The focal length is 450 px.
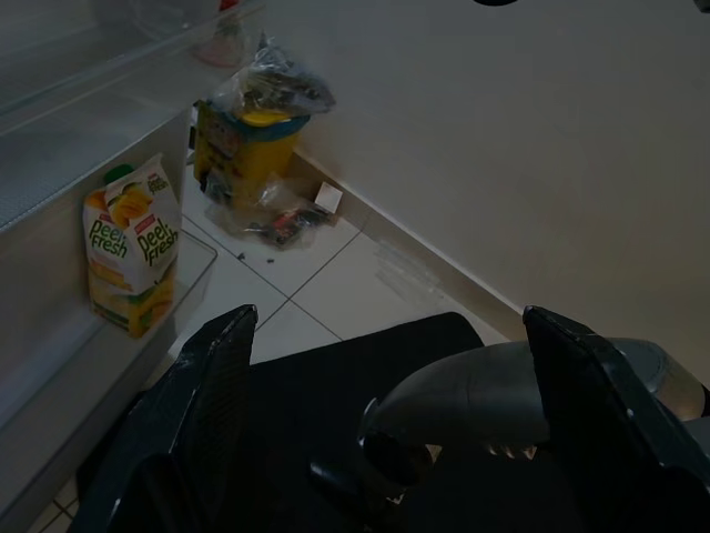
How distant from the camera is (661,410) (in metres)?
0.07

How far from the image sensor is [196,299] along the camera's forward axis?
0.64 metres

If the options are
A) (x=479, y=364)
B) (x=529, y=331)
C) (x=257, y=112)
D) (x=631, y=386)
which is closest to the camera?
(x=631, y=386)

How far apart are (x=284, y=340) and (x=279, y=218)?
1.062 feet

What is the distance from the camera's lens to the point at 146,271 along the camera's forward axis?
1.560ft

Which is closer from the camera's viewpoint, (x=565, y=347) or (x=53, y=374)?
(x=565, y=347)

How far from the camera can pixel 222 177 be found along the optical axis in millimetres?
1065

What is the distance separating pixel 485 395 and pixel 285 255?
0.80 metres

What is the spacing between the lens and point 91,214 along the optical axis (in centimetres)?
43.1

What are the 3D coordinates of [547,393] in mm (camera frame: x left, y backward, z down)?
(-44, -101, 29)

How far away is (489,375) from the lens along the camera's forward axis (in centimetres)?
40.4

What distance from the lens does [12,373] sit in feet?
1.53

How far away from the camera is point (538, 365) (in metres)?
0.11

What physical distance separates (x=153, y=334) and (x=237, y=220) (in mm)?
566

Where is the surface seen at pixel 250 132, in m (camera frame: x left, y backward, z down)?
(0.230, -0.966, -0.290)

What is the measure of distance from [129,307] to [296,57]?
2.652 ft

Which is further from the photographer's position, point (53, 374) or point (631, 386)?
point (53, 374)
